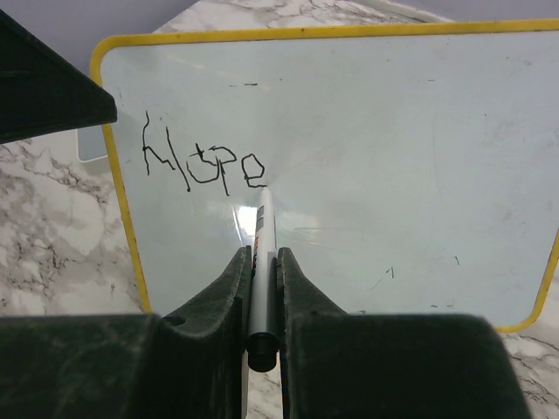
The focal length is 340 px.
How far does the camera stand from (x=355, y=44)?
18.4 cm

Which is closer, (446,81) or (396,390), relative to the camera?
(396,390)

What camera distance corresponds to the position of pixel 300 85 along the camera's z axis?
19.4 cm

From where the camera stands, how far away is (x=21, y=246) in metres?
0.334

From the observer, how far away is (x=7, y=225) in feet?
1.136

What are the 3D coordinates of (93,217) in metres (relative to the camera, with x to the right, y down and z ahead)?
(-0.193, 0.006, 0.348)

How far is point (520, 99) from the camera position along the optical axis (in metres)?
0.192

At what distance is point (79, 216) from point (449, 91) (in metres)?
0.350

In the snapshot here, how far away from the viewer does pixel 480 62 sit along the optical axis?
0.185m

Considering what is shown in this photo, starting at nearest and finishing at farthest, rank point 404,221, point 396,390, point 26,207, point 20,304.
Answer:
point 396,390 < point 404,221 < point 20,304 < point 26,207

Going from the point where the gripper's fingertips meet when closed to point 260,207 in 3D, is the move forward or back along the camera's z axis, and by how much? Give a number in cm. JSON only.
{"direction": "forward", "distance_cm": 3.9}

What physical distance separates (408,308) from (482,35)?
0.592ft

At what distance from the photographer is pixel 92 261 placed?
1.062ft

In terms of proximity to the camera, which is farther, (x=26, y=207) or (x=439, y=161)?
(x=26, y=207)

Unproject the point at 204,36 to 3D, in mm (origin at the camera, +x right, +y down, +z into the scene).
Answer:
(-42, -96, 185)

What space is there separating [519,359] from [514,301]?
61mm

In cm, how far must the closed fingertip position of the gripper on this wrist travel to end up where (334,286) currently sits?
11.1

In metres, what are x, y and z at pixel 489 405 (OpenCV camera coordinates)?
(0.018, 0.017, 0.029)

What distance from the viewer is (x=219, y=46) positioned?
0.187 metres

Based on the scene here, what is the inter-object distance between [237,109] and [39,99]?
0.097m

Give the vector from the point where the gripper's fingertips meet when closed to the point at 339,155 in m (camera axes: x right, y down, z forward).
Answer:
(0.041, -0.054, 0.060)

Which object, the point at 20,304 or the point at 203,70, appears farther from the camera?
the point at 20,304

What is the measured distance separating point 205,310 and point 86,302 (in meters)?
0.278

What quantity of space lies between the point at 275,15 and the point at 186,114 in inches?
15.97

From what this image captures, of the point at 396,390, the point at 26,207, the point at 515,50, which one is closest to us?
the point at 396,390

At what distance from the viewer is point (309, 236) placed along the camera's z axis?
23.2 centimetres

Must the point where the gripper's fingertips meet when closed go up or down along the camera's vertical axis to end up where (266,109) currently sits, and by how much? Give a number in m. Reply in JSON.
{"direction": "up", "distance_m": 0.079}
